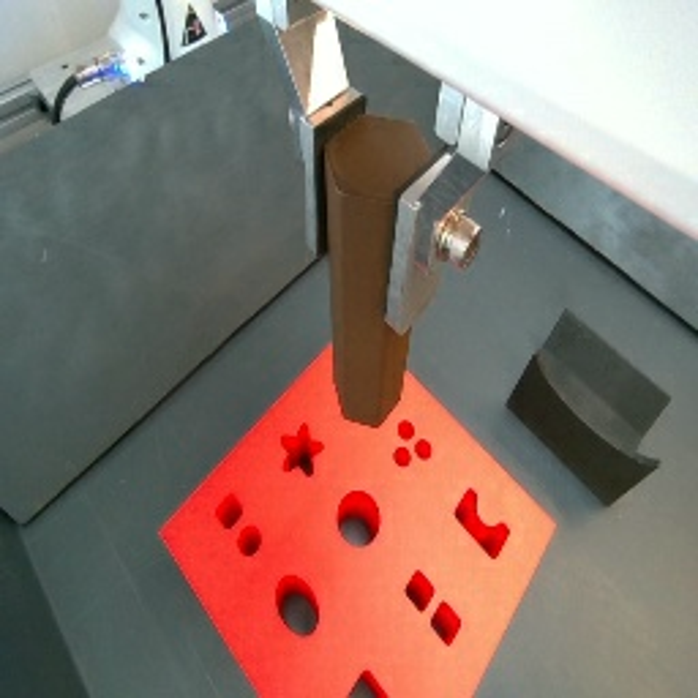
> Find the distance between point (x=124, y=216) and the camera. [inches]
15.6 in
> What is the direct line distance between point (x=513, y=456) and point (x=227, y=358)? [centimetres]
30.7 cm
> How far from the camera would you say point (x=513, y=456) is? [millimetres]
428 mm
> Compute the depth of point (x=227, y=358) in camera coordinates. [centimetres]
46.2 cm
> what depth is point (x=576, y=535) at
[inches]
15.6 in
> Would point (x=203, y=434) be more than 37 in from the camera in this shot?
No
